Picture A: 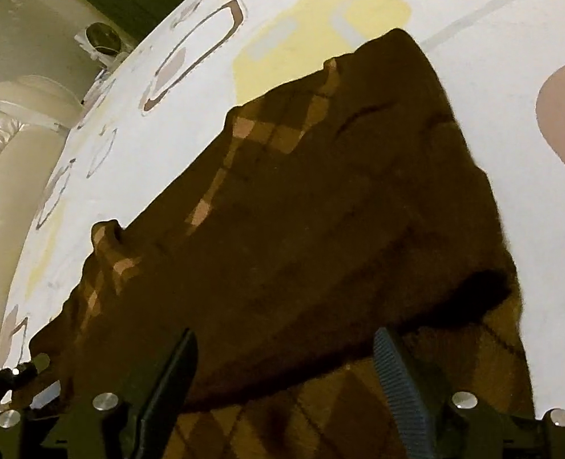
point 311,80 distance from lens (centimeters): 23.5
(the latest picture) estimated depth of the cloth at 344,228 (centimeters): 15.1
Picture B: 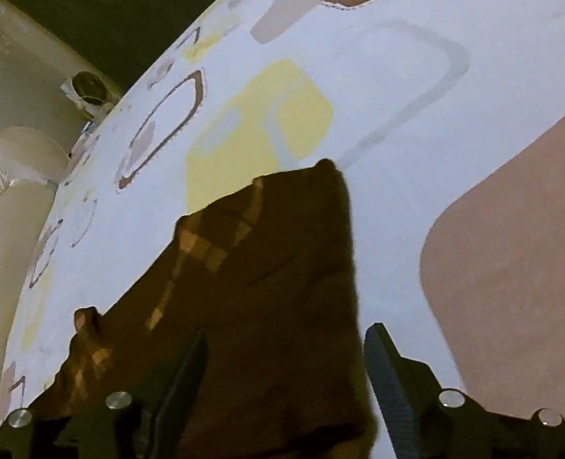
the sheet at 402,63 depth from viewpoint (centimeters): 24.2
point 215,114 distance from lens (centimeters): 44.0
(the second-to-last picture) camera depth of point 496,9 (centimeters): 16.4
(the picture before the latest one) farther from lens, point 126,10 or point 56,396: point 126,10
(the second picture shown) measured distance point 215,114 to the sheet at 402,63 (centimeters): 26.9
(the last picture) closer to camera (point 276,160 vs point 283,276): point 283,276
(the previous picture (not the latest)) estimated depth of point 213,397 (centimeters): 16.1
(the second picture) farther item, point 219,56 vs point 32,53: point 32,53
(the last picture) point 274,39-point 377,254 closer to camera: point 377,254
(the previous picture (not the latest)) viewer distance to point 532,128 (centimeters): 12.3
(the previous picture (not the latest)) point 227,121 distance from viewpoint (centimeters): 28.1
